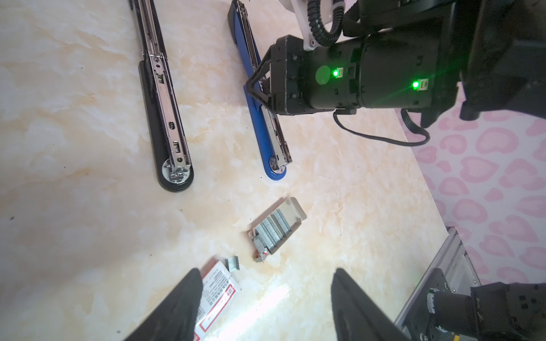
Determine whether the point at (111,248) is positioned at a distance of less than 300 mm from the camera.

yep

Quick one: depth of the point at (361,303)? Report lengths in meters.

0.070 m

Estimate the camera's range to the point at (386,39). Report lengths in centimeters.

14.0 cm

